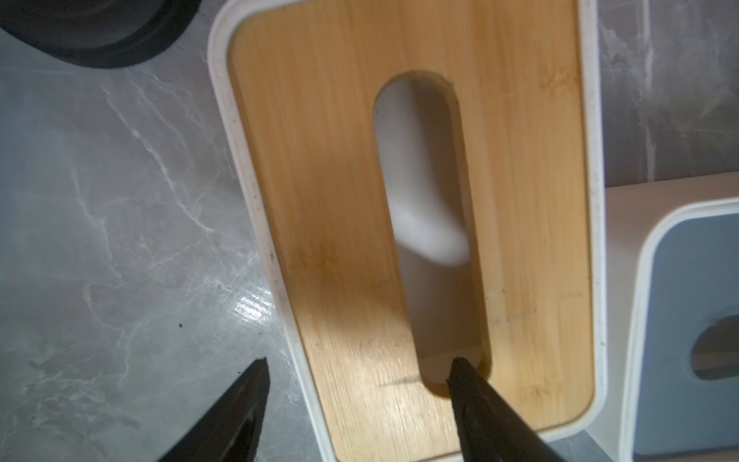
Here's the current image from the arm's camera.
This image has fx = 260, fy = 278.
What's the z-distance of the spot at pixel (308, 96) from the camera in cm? 8.4cm
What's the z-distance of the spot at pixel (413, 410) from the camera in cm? 10.7cm
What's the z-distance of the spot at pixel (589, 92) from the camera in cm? 8.8cm
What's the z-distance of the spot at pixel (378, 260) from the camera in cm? 9.6cm
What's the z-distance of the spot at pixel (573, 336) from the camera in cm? 10.6cm
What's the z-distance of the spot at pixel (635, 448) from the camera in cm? 11.9cm
